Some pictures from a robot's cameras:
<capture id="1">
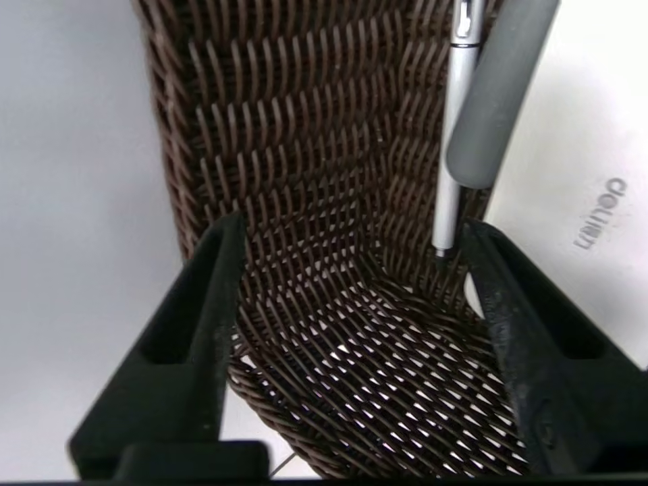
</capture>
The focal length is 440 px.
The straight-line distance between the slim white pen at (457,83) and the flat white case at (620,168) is 62 millimetres.
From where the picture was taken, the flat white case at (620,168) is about 109 millimetres away.
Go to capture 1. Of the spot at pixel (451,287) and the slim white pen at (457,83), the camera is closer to the slim white pen at (457,83).
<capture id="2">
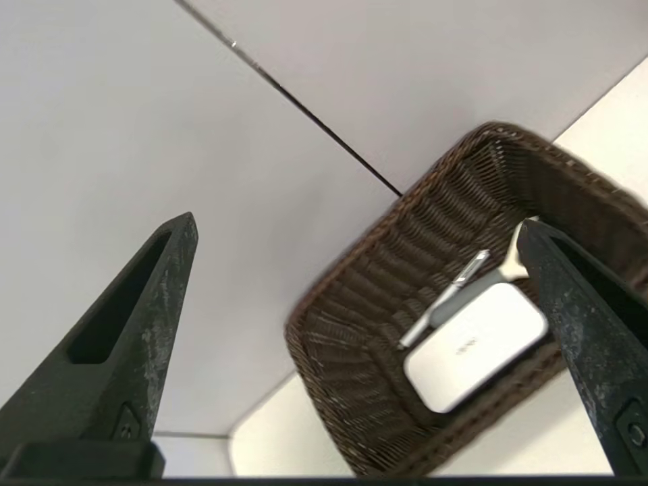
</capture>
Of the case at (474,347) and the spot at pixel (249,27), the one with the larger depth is the case at (474,347).
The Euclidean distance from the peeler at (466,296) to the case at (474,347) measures 51 millimetres.
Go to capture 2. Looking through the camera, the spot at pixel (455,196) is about 426 millimetres away.
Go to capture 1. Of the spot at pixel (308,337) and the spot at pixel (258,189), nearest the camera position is the spot at pixel (258,189).
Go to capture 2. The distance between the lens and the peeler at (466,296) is 413 millimetres.
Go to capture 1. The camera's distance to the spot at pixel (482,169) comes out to 139 millimetres.
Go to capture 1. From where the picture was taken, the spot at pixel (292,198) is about 186 millimetres away.
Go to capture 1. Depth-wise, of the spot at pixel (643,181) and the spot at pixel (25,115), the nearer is the spot at pixel (643,181).
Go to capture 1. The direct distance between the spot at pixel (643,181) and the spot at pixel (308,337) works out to 151 millimetres.
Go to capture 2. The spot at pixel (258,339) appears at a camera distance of 481 millimetres.
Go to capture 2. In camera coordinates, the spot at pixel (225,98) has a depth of 280 millimetres.
